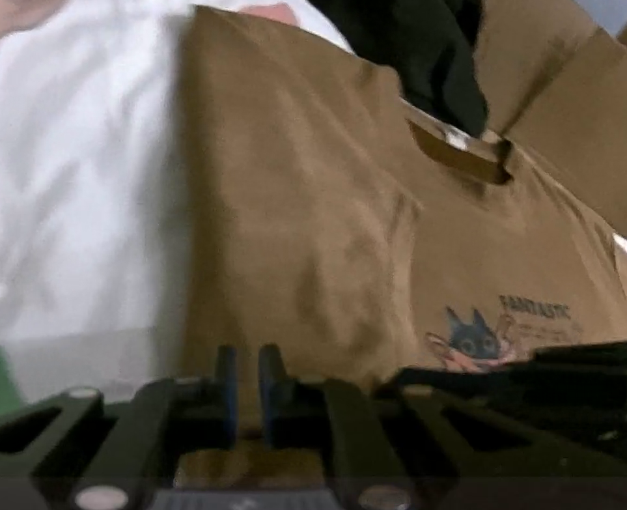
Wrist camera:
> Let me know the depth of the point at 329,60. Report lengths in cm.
Close to 32.1 cm.
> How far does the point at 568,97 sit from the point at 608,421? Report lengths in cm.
roughly 56.3 cm
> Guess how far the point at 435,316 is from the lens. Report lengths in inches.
Estimated at 11.8 in.
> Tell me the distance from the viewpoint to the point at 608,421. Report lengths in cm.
It's roughly 12.9 cm from the lens.
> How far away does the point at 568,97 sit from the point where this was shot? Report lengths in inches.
About 22.1 in from the camera.
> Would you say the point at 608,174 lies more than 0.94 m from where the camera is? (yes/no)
no
